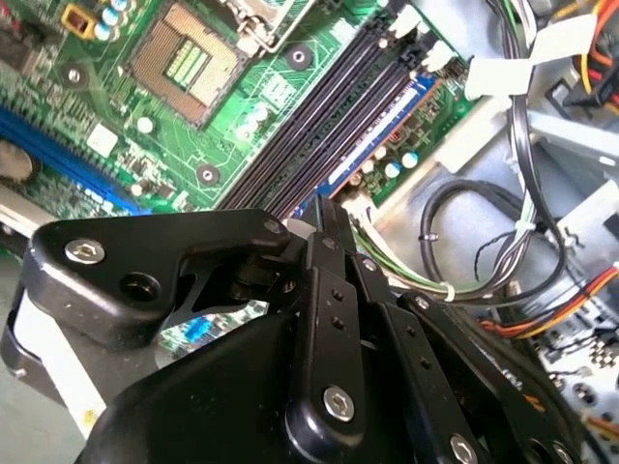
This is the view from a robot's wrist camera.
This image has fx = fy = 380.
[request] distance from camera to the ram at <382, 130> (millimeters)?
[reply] 162 mm
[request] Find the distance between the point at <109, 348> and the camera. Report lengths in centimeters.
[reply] 6.6 cm
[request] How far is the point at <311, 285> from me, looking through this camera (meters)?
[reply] 0.093 m
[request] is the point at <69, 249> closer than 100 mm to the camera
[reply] Yes
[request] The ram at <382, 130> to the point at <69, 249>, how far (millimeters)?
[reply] 129 mm
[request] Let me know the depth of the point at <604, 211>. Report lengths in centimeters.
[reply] 16.8 cm
